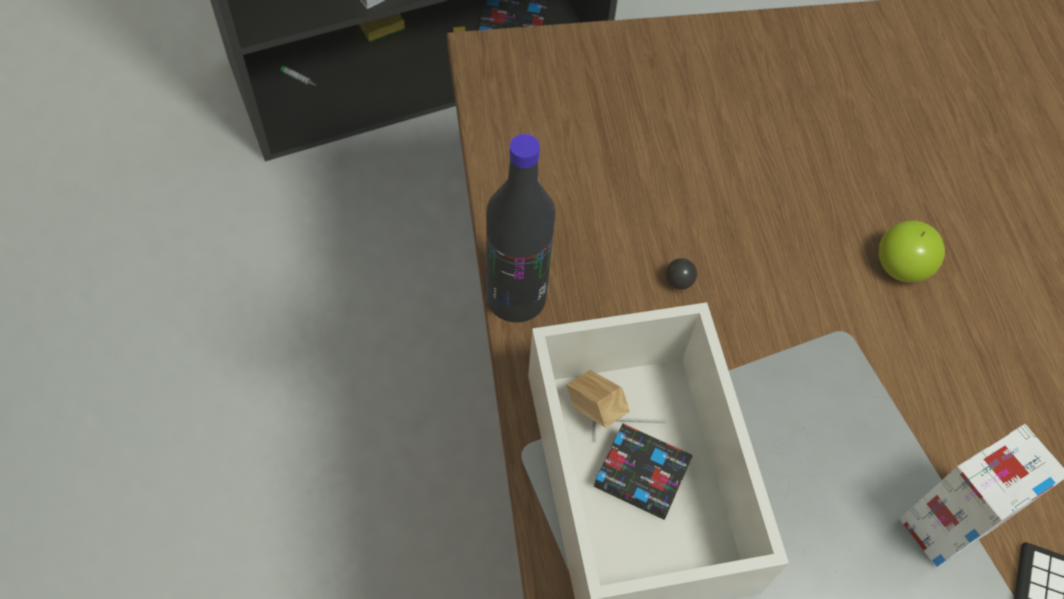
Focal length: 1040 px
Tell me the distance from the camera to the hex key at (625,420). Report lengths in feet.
approx. 4.0 feet
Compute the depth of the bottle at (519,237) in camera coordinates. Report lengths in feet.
approx. 3.7 feet
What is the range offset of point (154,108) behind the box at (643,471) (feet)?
approx. 3.6 feet
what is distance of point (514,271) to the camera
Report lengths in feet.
approx. 3.9 feet
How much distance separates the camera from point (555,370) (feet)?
approx. 4.0 feet
